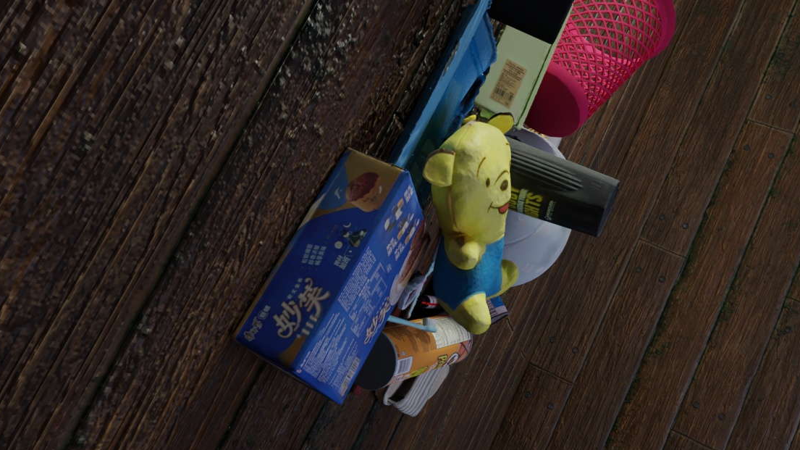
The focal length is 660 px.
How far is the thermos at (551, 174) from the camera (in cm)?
80.6
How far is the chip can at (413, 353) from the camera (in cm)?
88.5
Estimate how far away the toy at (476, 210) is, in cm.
72.2
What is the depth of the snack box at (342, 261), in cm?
64.1
